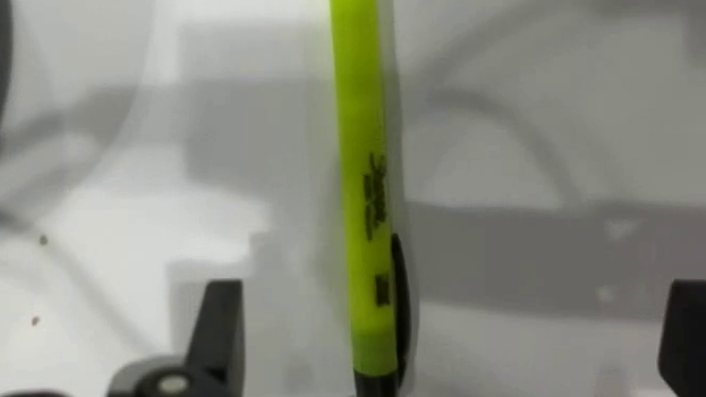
[request] How far is the pen at pixel x=362, y=156 from where the picture was taken (inches)?
[reply] The pen at pixel x=362, y=156 is at a depth of 8.3 inches.
[request] Estimate the camera's range to the point at x=65, y=237. Measure in inches.
[reply] The point at x=65, y=237 has a depth from the camera of 8.7 inches.
[request] Which would the camera see as farther away: the point at x=603, y=362 or the point at x=169, y=116?
[reply] Of the two, the point at x=603, y=362 and the point at x=169, y=116, the farther is the point at x=603, y=362.
[request] Roughly how far is the point at x=603, y=362 from the pen at pixel x=362, y=156 in the actual scene (inches)?
[reply] The estimated distance from the pen at pixel x=362, y=156 to the point at x=603, y=362 is 4.2 inches.
